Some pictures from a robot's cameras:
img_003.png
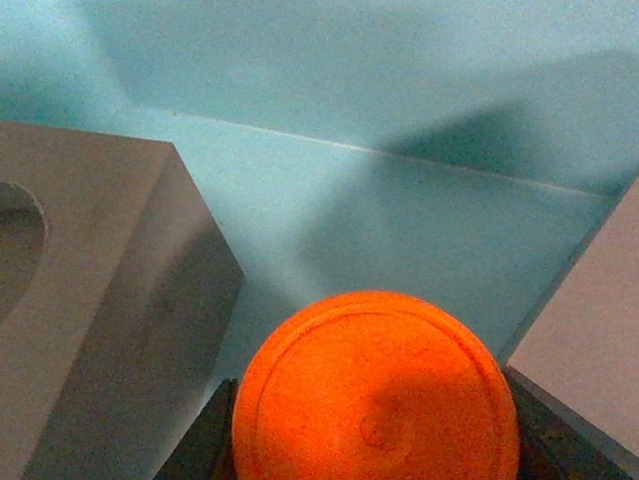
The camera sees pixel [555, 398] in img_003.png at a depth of 107 millimetres.
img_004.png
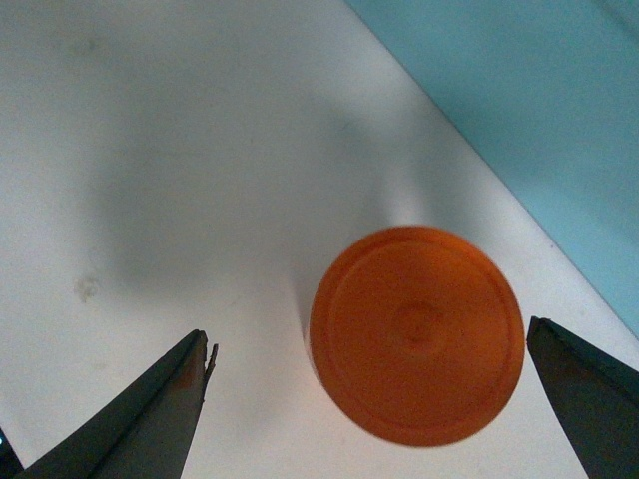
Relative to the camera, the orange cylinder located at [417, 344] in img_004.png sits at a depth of 84 millimetres.
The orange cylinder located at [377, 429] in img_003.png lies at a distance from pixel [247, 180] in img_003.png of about 173 millimetres.
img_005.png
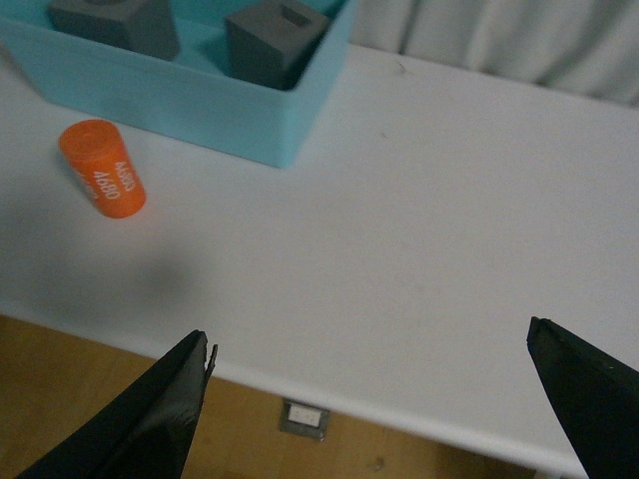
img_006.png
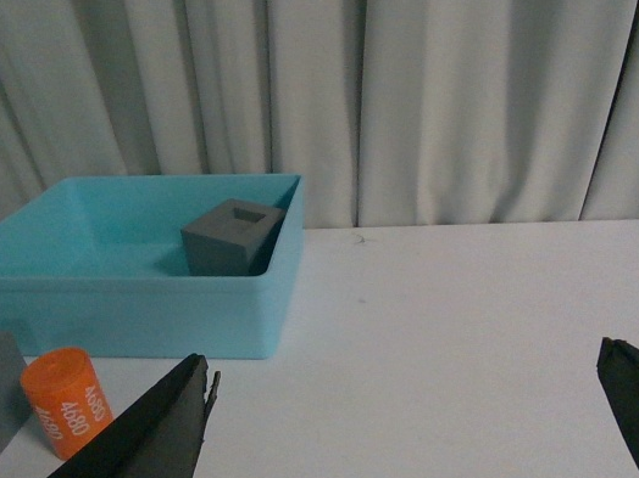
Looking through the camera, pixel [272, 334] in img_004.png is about 160 millimetres away.
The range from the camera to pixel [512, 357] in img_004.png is 84 millimetres.
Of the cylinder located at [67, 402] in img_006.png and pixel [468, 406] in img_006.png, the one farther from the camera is pixel [468, 406] in img_006.png.
